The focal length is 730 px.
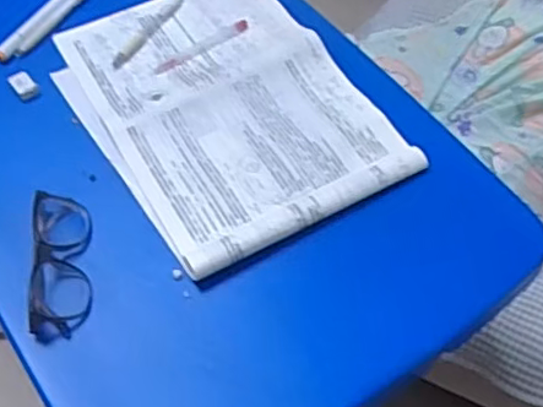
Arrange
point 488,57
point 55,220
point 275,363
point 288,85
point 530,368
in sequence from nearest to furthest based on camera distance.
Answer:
point 275,363 < point 55,220 < point 288,85 < point 530,368 < point 488,57

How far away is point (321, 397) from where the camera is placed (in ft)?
2.058

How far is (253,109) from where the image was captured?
789mm

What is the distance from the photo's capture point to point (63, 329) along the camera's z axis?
644 millimetres

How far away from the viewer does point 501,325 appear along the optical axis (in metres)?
0.976

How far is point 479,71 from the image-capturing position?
1.093 m

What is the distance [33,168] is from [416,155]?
1.291 feet

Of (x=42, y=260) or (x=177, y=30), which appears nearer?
(x=42, y=260)

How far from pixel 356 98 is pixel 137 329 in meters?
0.344

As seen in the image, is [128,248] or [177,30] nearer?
[128,248]

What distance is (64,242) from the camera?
692 mm

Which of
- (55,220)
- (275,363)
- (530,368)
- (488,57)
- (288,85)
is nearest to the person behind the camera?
(275,363)

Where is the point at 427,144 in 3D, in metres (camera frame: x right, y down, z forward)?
(0.162, -0.062, 0.765)

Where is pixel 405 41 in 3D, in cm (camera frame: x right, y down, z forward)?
(22.0, -26.8, 120.8)

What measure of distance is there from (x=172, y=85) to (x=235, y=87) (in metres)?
0.072

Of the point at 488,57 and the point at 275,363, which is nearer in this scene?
the point at 275,363

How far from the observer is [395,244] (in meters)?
0.701

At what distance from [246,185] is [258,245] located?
0.081 m

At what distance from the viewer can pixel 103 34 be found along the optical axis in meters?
0.869

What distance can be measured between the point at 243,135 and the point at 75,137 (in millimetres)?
181

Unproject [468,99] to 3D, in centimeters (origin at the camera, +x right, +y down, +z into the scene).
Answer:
(29.1, -15.3, 108.3)

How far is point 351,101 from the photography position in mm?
798

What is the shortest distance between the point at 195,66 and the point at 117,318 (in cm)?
31.6
